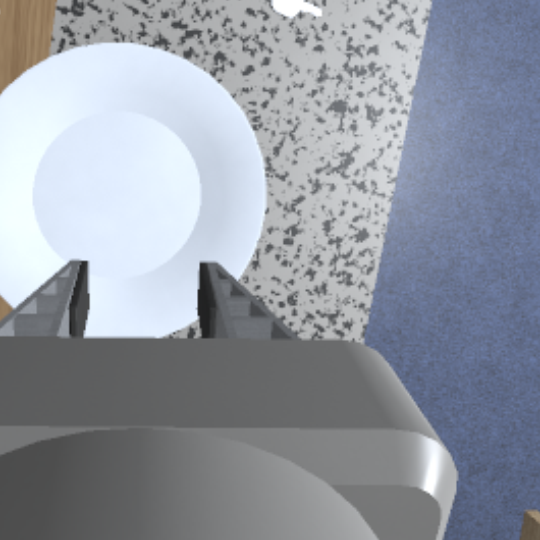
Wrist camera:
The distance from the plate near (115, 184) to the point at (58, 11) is 6 inches.
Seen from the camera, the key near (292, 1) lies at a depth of 17 inches.
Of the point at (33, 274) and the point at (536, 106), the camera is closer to the point at (33, 274).
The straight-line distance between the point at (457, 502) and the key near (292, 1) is 55 inches.
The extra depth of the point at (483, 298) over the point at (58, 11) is 41 inches.
